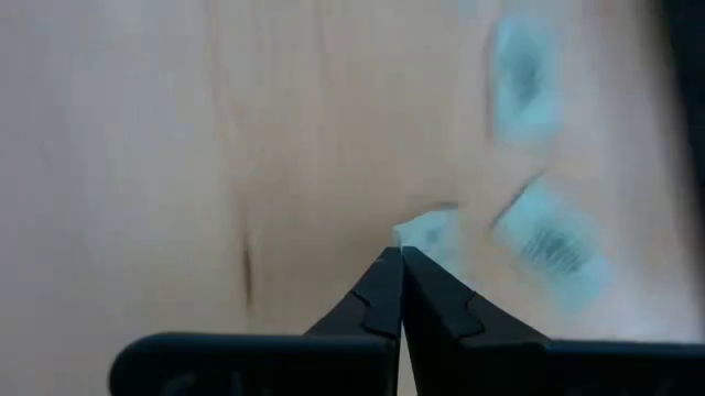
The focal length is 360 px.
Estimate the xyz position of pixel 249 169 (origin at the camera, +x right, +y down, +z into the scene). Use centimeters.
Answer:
(-4.2, -1.3, 14.1)

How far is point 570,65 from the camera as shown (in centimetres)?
19.3

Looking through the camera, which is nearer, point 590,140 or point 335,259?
point 335,259

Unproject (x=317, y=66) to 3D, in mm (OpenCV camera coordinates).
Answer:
(-16, -58, 153)

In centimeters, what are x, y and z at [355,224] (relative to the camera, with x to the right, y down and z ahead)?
(0.0, 1.0, 15.1)

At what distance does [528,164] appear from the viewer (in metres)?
0.179

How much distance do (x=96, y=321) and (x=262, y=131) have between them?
0.295 ft

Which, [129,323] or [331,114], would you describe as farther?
[331,114]

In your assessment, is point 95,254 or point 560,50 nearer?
point 95,254

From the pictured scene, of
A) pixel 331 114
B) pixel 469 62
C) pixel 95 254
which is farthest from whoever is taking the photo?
pixel 469 62

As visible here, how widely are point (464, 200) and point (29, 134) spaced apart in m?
0.171

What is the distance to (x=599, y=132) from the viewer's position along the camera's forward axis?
0.195 meters

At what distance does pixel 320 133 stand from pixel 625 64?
0.612ft

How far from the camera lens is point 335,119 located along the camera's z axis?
0.502 feet

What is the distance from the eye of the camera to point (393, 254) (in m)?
0.100

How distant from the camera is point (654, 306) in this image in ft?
0.638

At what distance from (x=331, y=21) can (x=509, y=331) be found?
145mm

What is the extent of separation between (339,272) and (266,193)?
44 millimetres

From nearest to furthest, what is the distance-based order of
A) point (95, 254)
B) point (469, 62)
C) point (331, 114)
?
point (95, 254) → point (331, 114) → point (469, 62)

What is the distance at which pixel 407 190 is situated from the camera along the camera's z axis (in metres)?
0.159

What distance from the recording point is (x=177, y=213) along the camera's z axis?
133mm

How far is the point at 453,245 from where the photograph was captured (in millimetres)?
163

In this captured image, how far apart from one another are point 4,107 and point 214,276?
91mm
